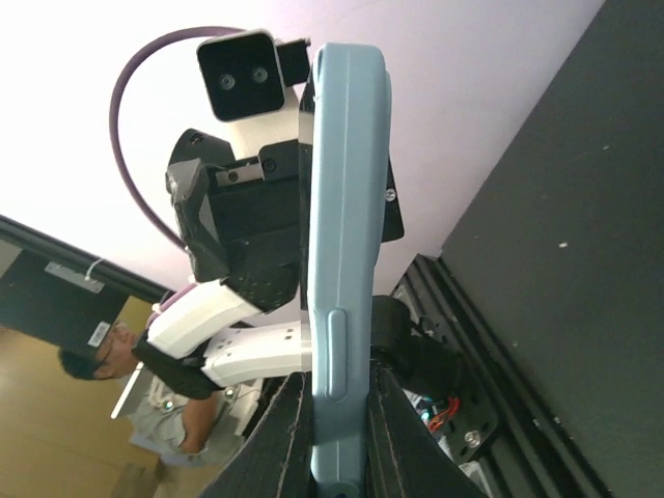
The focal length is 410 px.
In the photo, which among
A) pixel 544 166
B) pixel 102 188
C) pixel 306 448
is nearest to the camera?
pixel 306 448

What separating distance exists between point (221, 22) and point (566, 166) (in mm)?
513

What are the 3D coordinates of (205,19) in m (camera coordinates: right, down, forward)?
(-0.179, -0.340, 0.591)

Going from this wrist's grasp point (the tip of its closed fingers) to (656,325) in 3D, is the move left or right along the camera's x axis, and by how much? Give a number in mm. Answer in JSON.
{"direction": "right", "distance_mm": 236}

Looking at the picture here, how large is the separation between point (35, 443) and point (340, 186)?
3629mm

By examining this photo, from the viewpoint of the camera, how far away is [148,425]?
50.56 inches

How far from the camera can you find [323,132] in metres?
0.07

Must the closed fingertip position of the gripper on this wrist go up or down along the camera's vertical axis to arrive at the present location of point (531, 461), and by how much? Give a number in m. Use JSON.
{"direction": "down", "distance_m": 0.141}

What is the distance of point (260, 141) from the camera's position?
0.25 m

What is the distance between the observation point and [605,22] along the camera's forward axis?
0.53m

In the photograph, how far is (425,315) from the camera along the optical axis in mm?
605

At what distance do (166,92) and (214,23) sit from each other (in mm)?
126

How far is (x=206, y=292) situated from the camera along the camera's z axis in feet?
1.38

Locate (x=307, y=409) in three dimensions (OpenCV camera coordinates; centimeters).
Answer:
(-0.4, 2.8, 7.3)

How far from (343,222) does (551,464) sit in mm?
349

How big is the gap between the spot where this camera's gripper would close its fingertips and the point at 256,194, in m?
0.16

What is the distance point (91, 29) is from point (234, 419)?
3.973ft

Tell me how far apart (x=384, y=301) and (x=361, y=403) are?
366 mm

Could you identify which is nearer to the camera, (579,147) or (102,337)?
(579,147)

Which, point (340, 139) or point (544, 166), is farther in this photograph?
point (544, 166)

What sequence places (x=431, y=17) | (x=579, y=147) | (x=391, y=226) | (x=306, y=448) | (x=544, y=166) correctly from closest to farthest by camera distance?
(x=306, y=448)
(x=391, y=226)
(x=579, y=147)
(x=544, y=166)
(x=431, y=17)

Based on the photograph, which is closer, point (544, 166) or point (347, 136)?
point (347, 136)

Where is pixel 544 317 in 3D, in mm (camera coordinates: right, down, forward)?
(213, 66, 396)

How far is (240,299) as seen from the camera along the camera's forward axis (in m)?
0.40

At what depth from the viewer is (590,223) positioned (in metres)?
0.40

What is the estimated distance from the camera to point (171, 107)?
0.63 metres

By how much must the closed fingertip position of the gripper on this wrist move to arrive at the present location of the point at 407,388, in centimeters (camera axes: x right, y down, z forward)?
(8.4, 11.7, 34.6)
